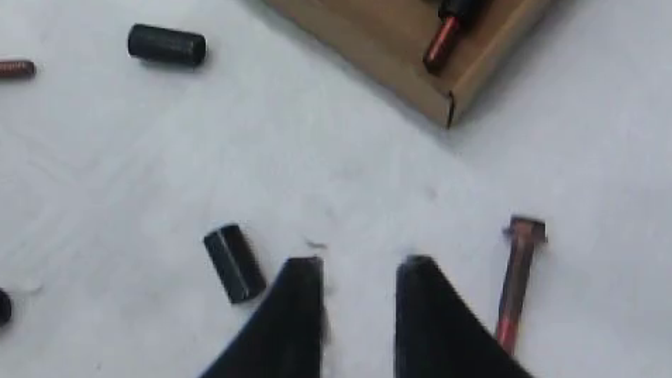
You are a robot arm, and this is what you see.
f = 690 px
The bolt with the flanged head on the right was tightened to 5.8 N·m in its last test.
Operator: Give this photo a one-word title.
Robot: Hardware
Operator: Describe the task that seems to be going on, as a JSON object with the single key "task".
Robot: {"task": "fitting black sleeves onto bolts and putting them in a cardboard box"}
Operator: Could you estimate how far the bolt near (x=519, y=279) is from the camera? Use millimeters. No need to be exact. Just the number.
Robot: 290
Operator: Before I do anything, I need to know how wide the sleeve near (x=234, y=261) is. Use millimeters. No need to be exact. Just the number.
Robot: 17
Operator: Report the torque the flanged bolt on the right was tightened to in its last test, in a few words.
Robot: 5.8 N·m
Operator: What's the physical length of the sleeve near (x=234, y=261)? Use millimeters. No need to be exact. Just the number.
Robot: 34
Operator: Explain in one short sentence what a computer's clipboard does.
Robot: It temporarily stores copied or cut data so it can be pasted elsewhere.
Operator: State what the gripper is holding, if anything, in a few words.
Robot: Nothing that can be seen
